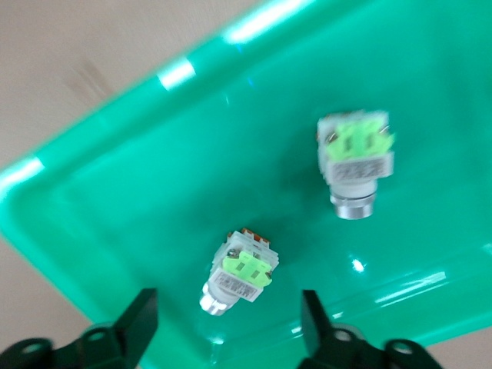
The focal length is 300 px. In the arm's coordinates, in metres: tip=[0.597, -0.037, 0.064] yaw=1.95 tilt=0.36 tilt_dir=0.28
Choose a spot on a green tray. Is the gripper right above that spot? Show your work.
Green tray: pixel (125, 205)
Going straight down, the gripper lands at: (234, 255)
Gap right in the image ~ -0.081 m
Gap up in the image ~ 0.023 m
Image right, in the arm's axes = (cos(yaw), sin(yaw)) = (cos(1.95), sin(1.95)) = (-0.370, 0.929)
Image up, in the arm's axes = (-sin(yaw), cos(yaw)) = (-0.929, -0.370)
Move = gap right * image right + gap up * image up = -0.081 * (-0.370, 0.929) + 0.023 * (-0.929, -0.370) = (0.009, -0.084) m
New position = tip + move = (0.597, -0.037) + (0.009, -0.084) = (0.606, -0.121) m
Distance to move = sqrt(0.009**2 + (-0.084)**2) = 0.084 m
Lined up (within 0.02 m)? 0.084 >= 0.02, so no
